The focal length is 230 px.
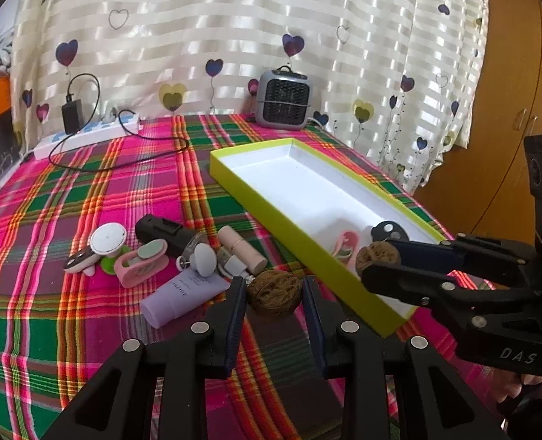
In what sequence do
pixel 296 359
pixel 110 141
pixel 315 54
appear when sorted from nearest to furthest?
pixel 296 359, pixel 110 141, pixel 315 54

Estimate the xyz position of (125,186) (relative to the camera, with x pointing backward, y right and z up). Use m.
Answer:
(-0.254, -0.186, 0.043)

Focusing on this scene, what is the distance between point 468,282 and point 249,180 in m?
0.330

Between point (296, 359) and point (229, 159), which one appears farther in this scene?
point (229, 159)

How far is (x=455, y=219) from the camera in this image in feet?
2.571

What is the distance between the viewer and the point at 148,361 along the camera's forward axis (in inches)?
2.37

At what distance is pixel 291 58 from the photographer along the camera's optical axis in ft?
1.613

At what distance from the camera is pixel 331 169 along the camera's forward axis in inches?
12.83

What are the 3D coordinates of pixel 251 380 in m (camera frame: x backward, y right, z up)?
(-0.125, -0.013, -0.104)

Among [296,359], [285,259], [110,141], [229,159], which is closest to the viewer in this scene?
[296,359]

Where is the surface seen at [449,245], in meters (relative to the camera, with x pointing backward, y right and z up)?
(-0.120, 0.117, -0.016)

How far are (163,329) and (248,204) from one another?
152 mm

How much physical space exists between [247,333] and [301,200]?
178 mm

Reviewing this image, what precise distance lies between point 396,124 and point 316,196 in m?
0.682

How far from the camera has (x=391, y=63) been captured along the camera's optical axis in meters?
0.496

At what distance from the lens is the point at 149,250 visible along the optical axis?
166 millimetres

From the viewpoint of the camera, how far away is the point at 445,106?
0.590 meters

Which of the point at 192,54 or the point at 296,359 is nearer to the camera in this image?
the point at 296,359

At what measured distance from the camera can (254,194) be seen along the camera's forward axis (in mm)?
231

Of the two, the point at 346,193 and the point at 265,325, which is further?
the point at 346,193

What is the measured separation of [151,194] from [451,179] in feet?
3.485

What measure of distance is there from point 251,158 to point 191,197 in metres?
0.115

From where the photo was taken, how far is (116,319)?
13.4 centimetres
